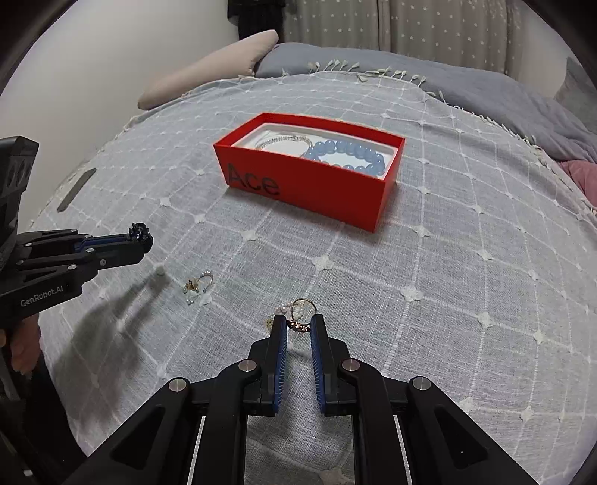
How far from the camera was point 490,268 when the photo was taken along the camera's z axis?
161mm

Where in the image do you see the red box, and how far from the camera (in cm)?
(310,182), 18.8 cm

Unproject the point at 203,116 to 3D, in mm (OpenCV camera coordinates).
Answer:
(-233, -354, 443)

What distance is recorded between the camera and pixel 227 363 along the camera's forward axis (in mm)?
144

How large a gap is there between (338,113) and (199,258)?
0.357 metres

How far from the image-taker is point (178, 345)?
15.3cm

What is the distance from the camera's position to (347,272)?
6.91 inches

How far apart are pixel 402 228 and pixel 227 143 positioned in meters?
0.204

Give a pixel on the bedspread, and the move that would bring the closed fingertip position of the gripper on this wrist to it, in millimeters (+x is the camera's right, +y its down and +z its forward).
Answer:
(448,261), offset (130, -37, 42)

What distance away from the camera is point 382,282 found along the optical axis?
0.168m

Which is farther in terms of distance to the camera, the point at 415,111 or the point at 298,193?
the point at 415,111

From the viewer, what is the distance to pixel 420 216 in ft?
0.668

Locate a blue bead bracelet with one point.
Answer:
(349, 150)

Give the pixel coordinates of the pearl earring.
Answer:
(280,310)

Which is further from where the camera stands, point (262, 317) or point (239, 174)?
point (239, 174)

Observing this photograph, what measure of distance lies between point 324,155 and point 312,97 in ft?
1.188

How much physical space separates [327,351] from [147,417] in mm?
67

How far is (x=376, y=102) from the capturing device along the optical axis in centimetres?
40.7

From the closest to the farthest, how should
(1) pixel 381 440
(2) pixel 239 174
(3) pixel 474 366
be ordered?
(1) pixel 381 440 → (3) pixel 474 366 → (2) pixel 239 174

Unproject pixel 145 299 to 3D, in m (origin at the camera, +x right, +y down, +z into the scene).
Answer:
(-0.144, 0.034, 0.178)

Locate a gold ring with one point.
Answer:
[303,314]

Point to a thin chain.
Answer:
[283,138]

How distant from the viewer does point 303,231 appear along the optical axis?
0.674ft
